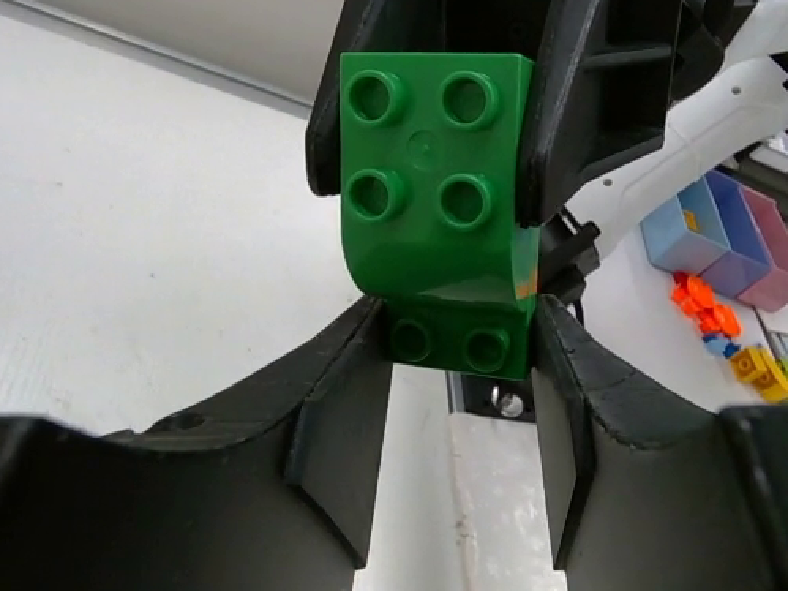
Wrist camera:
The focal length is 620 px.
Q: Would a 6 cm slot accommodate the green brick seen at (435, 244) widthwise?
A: Yes.
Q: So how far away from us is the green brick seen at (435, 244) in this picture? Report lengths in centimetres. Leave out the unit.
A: 10.9
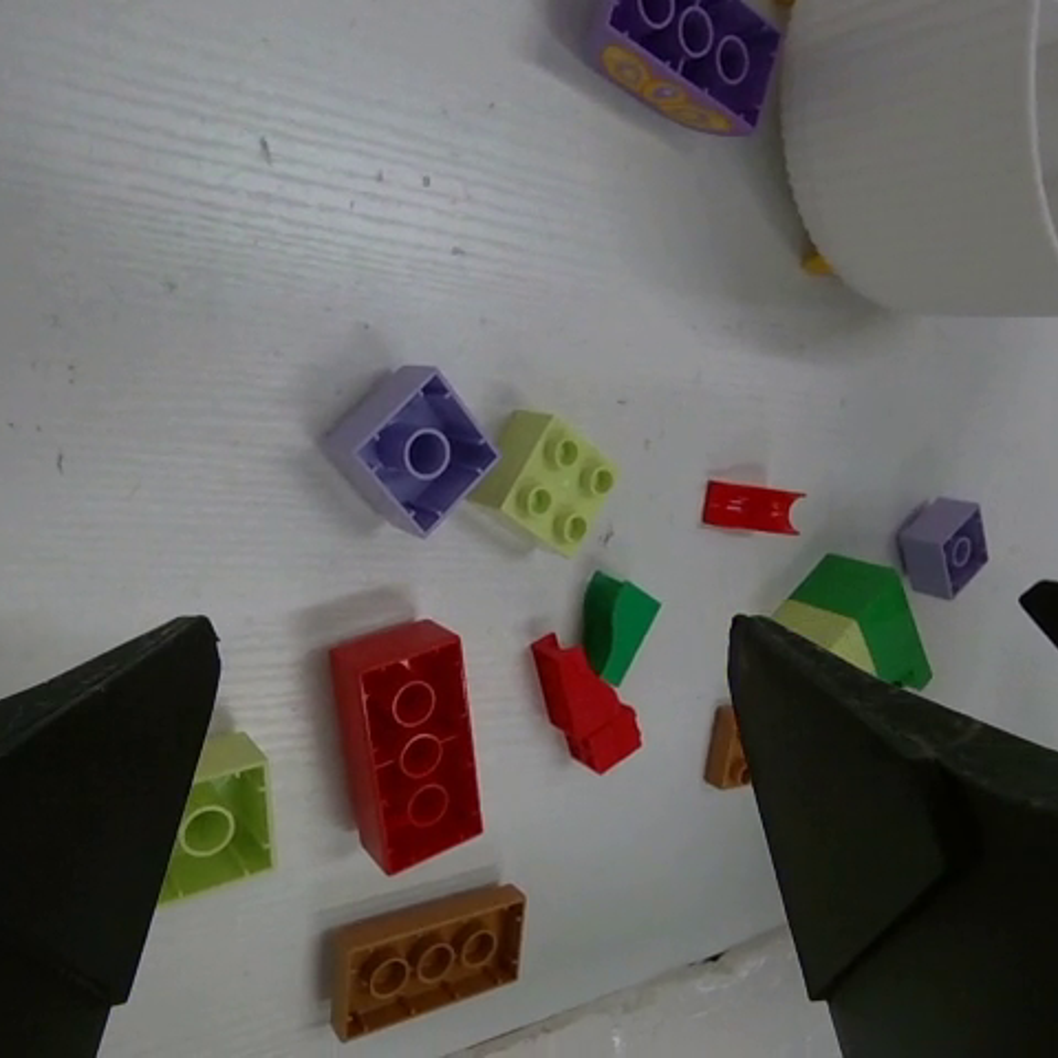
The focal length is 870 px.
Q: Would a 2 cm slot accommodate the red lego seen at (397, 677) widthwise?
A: No.
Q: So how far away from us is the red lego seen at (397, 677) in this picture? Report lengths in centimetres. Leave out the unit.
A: 23.2
